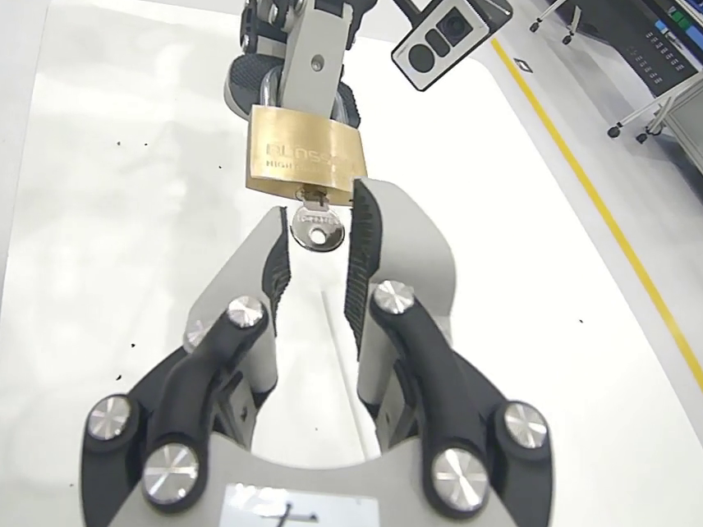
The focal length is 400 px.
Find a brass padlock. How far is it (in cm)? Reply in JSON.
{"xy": [304, 161], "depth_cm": 14.6}
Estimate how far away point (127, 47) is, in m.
0.402
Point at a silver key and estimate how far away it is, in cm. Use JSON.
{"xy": [316, 226], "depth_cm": 14.6}
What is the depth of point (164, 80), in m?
0.393
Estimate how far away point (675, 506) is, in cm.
31.0
